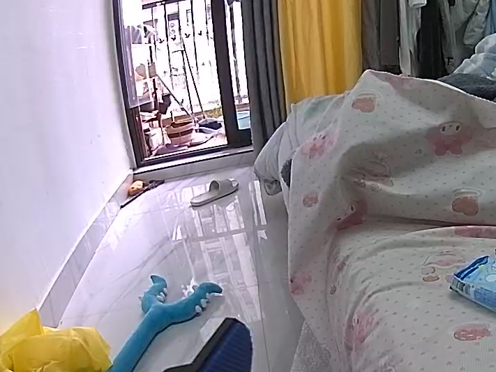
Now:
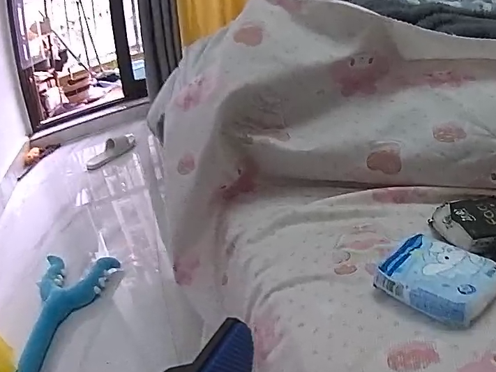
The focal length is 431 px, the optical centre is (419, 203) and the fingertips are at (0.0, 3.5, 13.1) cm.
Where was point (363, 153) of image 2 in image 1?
[449, 199]
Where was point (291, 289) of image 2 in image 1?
[388, 291]
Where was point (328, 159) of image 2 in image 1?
[422, 203]
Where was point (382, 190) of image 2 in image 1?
[462, 227]
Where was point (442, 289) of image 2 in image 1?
out of view
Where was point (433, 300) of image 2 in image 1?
[489, 295]
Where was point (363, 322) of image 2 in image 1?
[440, 311]
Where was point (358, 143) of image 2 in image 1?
[446, 191]
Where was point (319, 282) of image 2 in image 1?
[411, 286]
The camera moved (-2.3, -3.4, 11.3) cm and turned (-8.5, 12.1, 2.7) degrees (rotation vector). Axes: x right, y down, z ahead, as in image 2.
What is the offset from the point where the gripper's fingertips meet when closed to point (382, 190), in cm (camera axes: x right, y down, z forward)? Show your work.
Match in image 1: (462, 227)
Lens distortion: small
Corrected for the turn = (462, 227) rotated by (8.5, -12.1, -2.7) degrees = (370, 163)
Shift in y = 163 - 190 = -27 px
Pixels from centre = 163 - 203 = -40 px
Depth = (focal length * move down - pixels from centre * move ahead) / shift = (431 * (-3.4) - (-40) * 11.3) / (-27) = (-1465.4 - (-452)) / (-27) = -1013.4 / (-27) = 37.5 cm
Right of the camera = (x - centre x) * depth / focal length = (382 - 419) * 37.5 / 431 = -3.2 cm
Down from the camera = (y - centre y) * depth / focal length = (190 - 203) * 37.5 / 431 = -1.1 cm
From the fingertips = (right, down, depth) - fingertips = (-3.2, -1.1, 37.5) - (0.0, 3.5, 13.1) = (-3.2, -4.6, 24.4) cm
Is that point where the fingertips would close? no
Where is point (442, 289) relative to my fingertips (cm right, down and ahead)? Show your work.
Match in image 1: out of view, so can't triangulate
Depth ~ 25.2 cm
Right of the camera = (x - centre x) * depth / focal length = (442 - 419) * 25.2 / 431 = 1.3 cm
Down from the camera = (y - centre y) * depth / focal length = (289 - 203) * 25.2 / 431 = 5.0 cm
From the fingertips = (right, down, depth) - fingertips = (1.3, 5.0, 25.2) - (0.0, 3.5, 13.1) = (1.3, 1.5, 12.1) cm
Is that point where the fingertips would close? no
